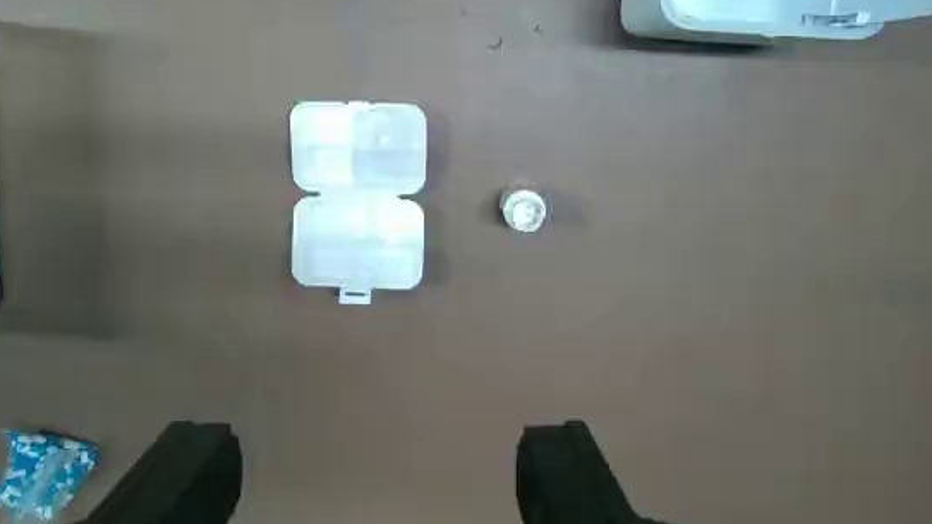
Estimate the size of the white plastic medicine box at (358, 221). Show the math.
True size ≈ 16.4 cm
Edges: (358, 102), (358, 303)
Size in the image = 303 - 102 = 201 px
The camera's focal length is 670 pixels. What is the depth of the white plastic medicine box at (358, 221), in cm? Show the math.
Depth = focal length · true size / size in the image = 670 · 16.4 / 201 = 54.7 cm
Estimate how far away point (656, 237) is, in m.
0.572
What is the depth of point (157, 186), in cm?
56.9
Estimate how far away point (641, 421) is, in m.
0.608
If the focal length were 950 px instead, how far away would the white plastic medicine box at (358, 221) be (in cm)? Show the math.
Depth = focal length · true size / size in the image = 950 · 16.4 / 201 = 77.5 cm
